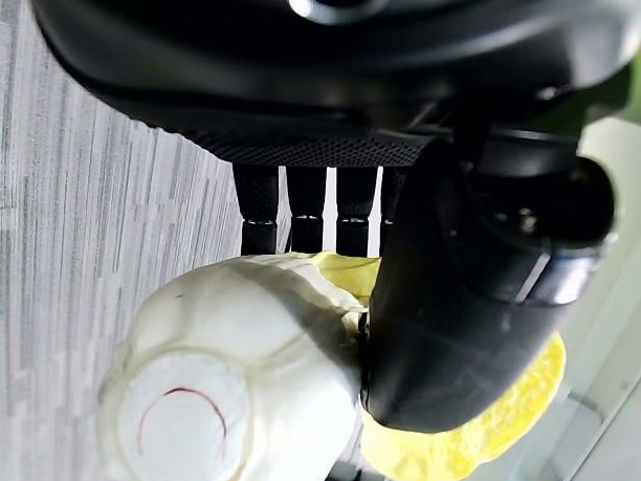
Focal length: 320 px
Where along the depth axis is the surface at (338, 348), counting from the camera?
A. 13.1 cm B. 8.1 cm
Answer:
B.
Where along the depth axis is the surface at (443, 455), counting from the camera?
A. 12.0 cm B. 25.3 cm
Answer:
A.
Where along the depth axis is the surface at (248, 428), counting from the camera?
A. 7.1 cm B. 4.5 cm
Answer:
A.
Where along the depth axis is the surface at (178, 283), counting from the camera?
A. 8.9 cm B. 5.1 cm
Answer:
A.
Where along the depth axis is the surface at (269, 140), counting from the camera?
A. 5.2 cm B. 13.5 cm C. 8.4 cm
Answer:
C.
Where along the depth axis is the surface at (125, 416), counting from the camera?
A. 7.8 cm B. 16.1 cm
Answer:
A.
